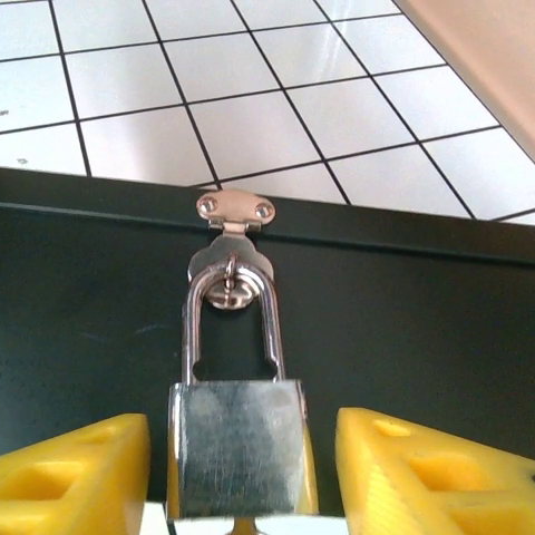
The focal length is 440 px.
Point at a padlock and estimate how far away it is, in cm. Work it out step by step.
Position in the image: (240, 459)
Edge pixels: (171, 391), (301, 388)
Apparent size = √((301 − 171)² + (391 − 388)²) = 130 px
Physical size ≈ 2.7 cm
Distance = focal length × physical size / apparent size = 440 × 2.7 / 130 = 9.1 cm
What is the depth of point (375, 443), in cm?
7.3
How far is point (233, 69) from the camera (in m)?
0.446
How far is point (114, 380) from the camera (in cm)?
10.3
